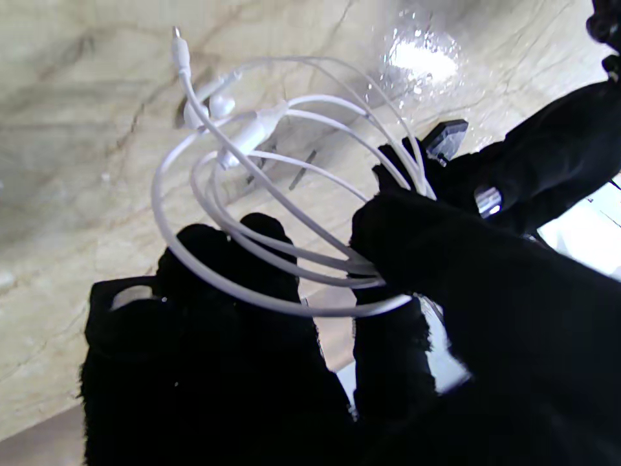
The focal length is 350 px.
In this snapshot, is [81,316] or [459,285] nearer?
[459,285]

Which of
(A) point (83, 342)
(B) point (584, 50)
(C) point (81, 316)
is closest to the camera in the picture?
(C) point (81, 316)

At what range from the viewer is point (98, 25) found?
0.15 m

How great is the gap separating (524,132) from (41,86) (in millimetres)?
254

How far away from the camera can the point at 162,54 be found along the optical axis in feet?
0.57

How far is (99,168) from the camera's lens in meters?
0.20

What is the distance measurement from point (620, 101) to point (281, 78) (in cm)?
19.9

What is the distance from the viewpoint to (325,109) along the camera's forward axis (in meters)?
0.28

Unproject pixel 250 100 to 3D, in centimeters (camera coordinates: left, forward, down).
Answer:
(3.9, 22.9, -8.6)

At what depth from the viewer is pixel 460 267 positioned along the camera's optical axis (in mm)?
70

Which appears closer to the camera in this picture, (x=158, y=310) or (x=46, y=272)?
(x=158, y=310)

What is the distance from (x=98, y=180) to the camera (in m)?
0.21

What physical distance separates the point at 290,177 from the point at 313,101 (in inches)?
3.09

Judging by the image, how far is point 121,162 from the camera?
207 millimetres

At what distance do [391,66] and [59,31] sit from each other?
229mm

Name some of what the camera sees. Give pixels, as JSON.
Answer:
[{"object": "cable", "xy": [251, 213]}, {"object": "earbud", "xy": [212, 107]}]

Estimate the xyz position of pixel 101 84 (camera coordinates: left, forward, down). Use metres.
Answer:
(0.102, 0.169, -0.072)

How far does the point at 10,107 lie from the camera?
0.15 m
